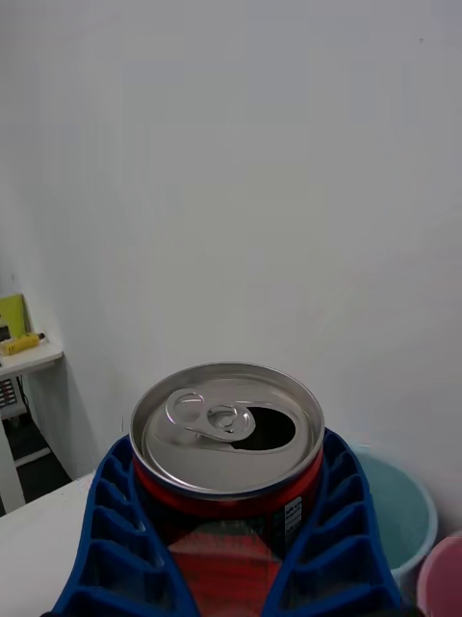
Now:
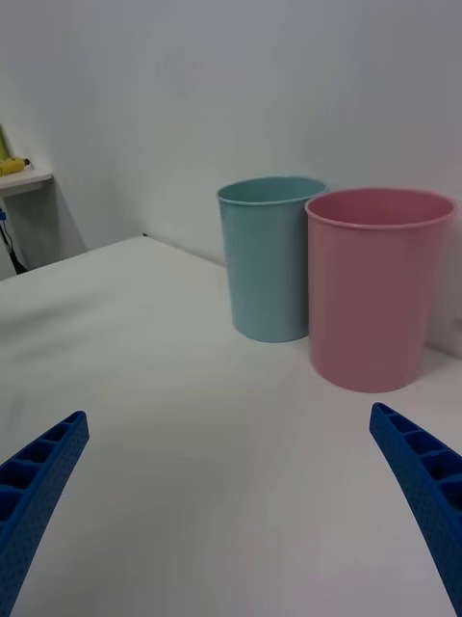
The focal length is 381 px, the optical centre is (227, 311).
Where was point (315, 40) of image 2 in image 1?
[373, 275]
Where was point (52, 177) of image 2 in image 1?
[63, 355]
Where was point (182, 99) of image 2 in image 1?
[193, 311]
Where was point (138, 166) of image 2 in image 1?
[145, 367]
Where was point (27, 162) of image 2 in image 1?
[42, 336]
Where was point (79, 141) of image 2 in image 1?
[87, 327]
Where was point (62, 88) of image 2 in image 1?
[73, 277]
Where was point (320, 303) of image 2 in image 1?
out of view
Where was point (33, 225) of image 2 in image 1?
[46, 392]
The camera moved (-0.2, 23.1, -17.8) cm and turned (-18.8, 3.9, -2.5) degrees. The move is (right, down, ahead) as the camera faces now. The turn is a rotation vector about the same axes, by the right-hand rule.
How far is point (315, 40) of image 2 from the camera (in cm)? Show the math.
In image 1: (373, 275)
Lens distortion: too large to triangulate
Estimated depth ≈ 51.6 cm
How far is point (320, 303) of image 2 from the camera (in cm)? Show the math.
In image 1: out of view, so can't triangulate
Estimated depth ≈ 46.8 cm
